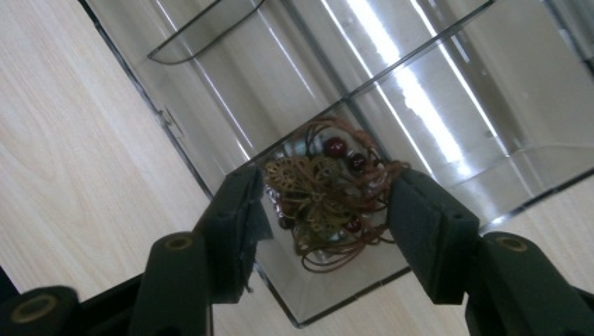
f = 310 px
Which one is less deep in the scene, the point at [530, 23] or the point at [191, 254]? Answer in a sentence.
The point at [191, 254] is closer to the camera.
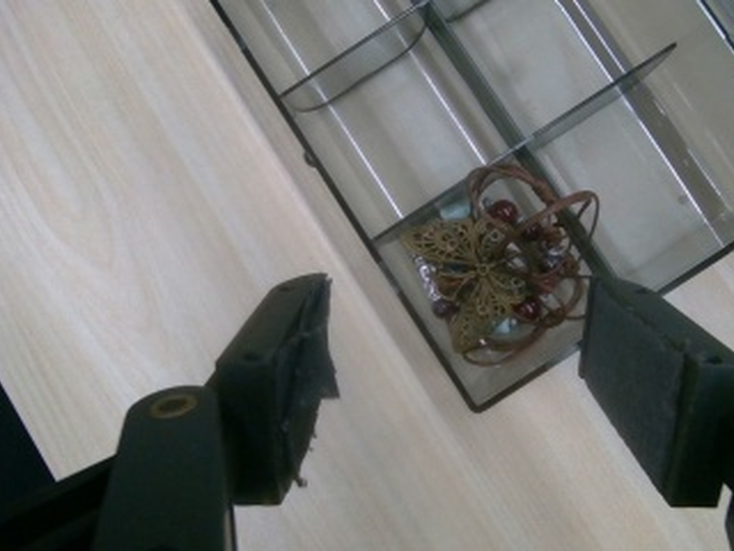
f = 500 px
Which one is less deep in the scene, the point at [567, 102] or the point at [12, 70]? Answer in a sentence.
The point at [567, 102] is closer to the camera.
